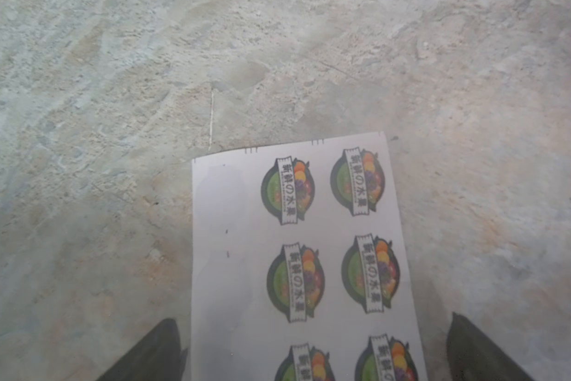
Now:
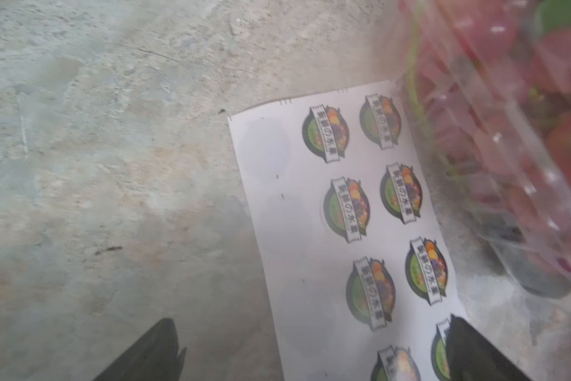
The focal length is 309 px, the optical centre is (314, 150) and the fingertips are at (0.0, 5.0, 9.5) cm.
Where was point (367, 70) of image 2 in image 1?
out of view
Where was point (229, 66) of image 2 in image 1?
[409, 91]
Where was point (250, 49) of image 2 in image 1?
[435, 76]
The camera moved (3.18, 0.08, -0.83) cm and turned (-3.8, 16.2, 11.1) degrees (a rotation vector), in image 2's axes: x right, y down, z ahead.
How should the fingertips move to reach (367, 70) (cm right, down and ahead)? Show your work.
Same point in image 1: out of view, so can't triangulate
Depth by eye ≈ 13.3 cm
Right of the camera ≈ 2.3 cm
Down from the camera ≈ -3.2 cm
From the fingertips = (right, down, depth) − fingertips = (2.3, -3.2, 13.3) − (0.0, 5.0, 9.5) = (2.3, -8.2, 3.8) cm
Would closing now pinch that exact spot? no
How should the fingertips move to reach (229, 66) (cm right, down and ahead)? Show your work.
Same point in image 1: (409, 91)
Lens distortion: small
Without the rotation = (409, 91) rotated by (3.8, -16.2, -11.1) degrees = (305, 64)
Shift in x = 305 − 229 = 76 px
Pixels from centre = 305 − 314 = -9 px
Depth = (focal length × move right − pixels from centre × move ahead) ÷ shift = (309 × 3.18 − (-9) × (-0.83)) ÷ 76 = (982.62 − 7.47) ÷ 76 = 975.15 ÷ 76 = 12.8 cm
Right of the camera ≈ -3.5 cm
Down from the camera ≈ -3.3 cm
From the fingertips = (right, down, depth) − fingertips = (-3.5, -3.3, 12.8) − (0.0, 5.0, 9.5) = (-3.5, -8.3, 3.3) cm
Would closing now pinch that exact spot? no
